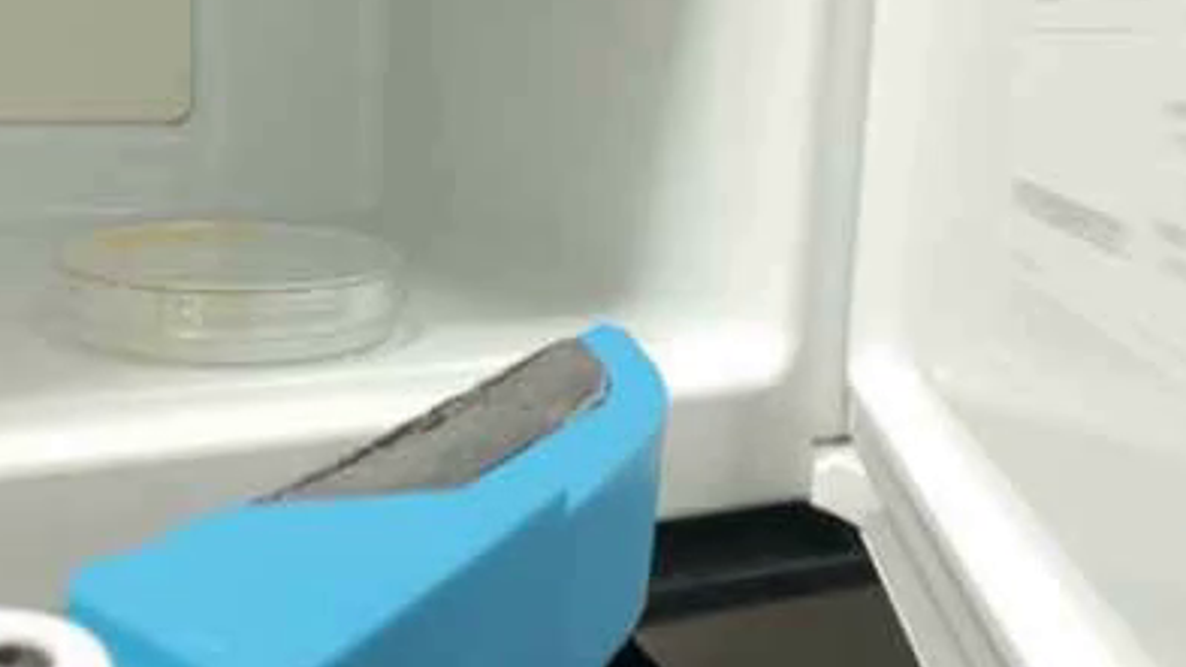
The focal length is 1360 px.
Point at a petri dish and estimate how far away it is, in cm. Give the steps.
Position in the image: (233, 318)
Edges: (67, 291), (399, 291)
Span in the image = 399 - 67 = 332 px
Real span ≈ 8.3 cm
Distance = focal length * real span / span in the image = 1360 * 8.3 / 332 = 34.0 cm
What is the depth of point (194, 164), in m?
0.530
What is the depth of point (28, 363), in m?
0.318
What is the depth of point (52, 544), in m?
0.261
